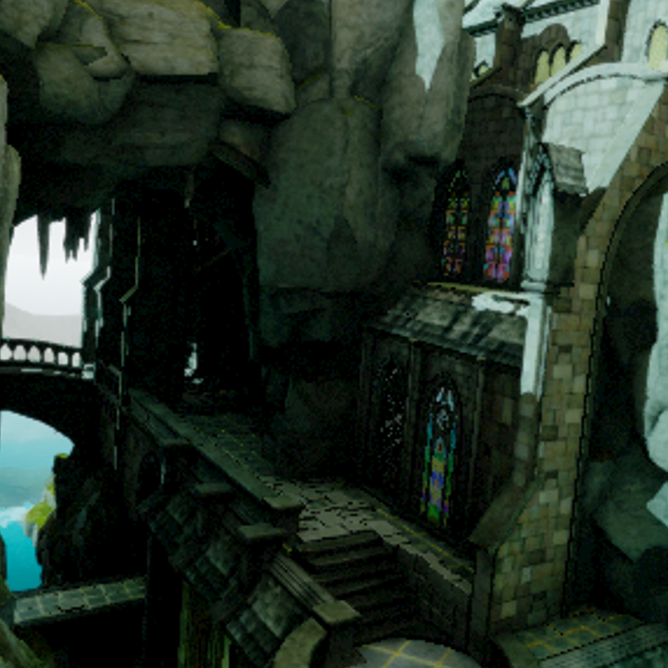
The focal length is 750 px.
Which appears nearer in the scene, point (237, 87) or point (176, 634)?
point (237, 87)

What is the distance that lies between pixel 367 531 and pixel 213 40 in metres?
15.4

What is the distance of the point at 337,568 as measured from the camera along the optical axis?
70.8 feet

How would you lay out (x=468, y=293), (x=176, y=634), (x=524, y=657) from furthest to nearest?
(x=176, y=634) → (x=468, y=293) → (x=524, y=657)

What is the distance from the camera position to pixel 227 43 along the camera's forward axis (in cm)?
2391

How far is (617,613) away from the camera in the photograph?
64.8ft

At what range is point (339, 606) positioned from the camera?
19.2 m

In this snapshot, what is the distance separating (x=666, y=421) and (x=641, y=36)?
47.6ft

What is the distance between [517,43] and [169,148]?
15798mm

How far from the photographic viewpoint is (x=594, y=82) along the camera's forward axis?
2231cm

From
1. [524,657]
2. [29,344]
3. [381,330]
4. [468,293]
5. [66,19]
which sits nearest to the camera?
[524,657]

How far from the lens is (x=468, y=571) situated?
20.4 meters

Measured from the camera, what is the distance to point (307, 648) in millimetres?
17838

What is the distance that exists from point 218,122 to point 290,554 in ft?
43.6

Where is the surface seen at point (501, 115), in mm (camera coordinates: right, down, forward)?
(6219, -8023, 26488)

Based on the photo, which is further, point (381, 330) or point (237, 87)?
point (381, 330)

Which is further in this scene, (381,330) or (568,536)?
(381,330)

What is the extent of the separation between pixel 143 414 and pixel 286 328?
1156 cm

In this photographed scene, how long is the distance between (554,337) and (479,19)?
21.6 meters

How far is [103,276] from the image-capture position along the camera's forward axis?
47.1m

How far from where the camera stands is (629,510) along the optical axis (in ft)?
62.9

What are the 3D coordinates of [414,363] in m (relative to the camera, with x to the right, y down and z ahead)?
(2.75, 0.90, 23.88)

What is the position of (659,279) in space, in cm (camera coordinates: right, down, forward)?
(860, -146, 1831)
